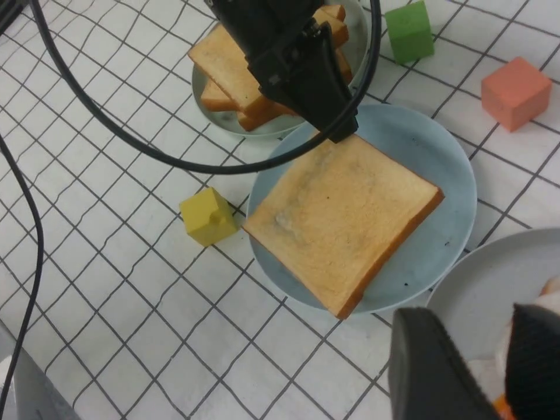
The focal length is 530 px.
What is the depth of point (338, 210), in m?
0.408
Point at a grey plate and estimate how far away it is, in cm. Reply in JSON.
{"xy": [498, 276], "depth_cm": 38.4}
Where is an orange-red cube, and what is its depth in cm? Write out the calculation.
Position in the image: (517, 88)
Edges: (499, 68), (533, 118)
Size in the image = sqrt((533 - 499)^2 + (118 - 68)^2) = 60 px
True size ≈ 4.7 cm
Depth = focal length * true size / size in the image = 530 * 4.7 / 60 = 41.5 cm
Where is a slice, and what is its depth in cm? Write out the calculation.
Position in the image: (348, 202)
Edges: (292, 273), (387, 156)
Size in the image = sqrt((387 - 292)^2 + (273 - 156)^2) = 151 px
True size ≈ 11.4 cm
Depth = focal length * true size / size in the image = 530 * 11.4 / 151 = 40.0 cm
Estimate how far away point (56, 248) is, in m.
0.564
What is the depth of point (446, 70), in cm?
47.3
